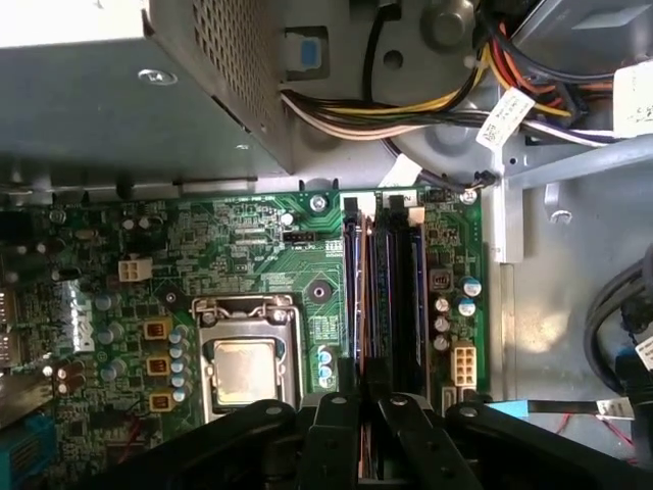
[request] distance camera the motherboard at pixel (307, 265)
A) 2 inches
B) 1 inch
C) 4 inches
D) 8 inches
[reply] D
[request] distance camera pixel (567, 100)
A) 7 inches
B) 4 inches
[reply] A
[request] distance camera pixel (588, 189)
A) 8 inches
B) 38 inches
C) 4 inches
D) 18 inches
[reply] A
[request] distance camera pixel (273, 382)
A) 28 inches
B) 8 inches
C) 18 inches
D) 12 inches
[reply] B
